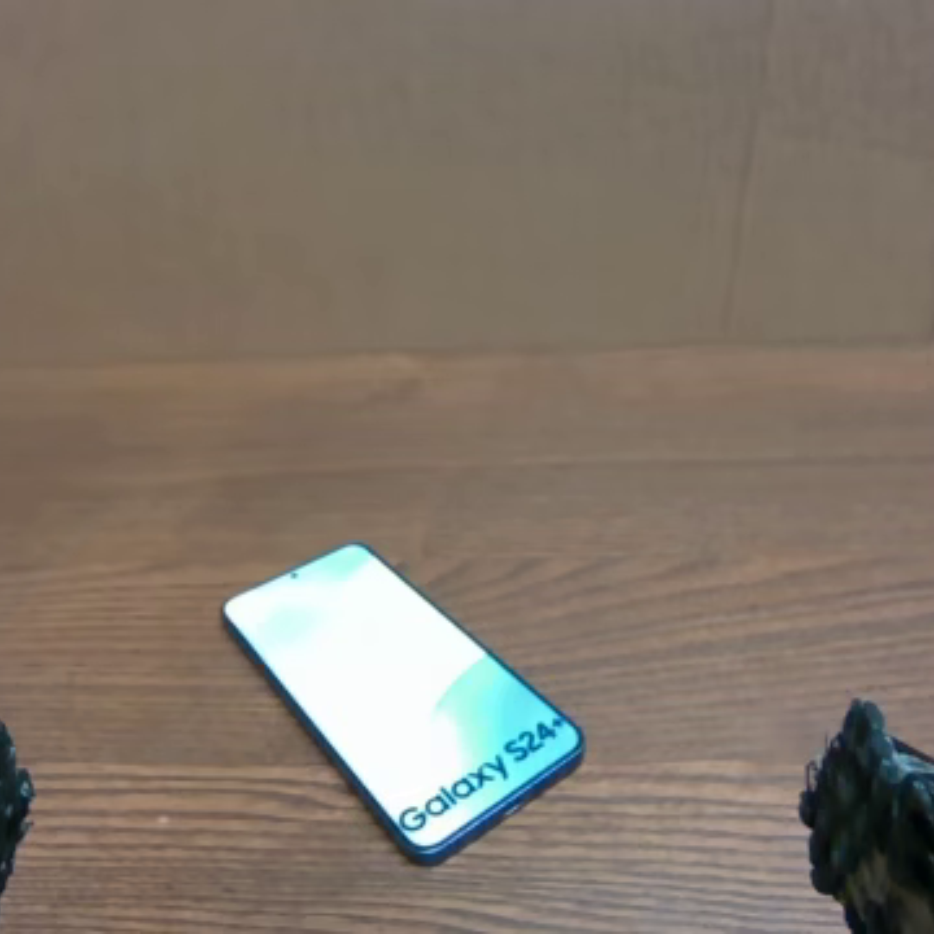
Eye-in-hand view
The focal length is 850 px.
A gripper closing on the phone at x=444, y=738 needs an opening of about 0.073 meters.
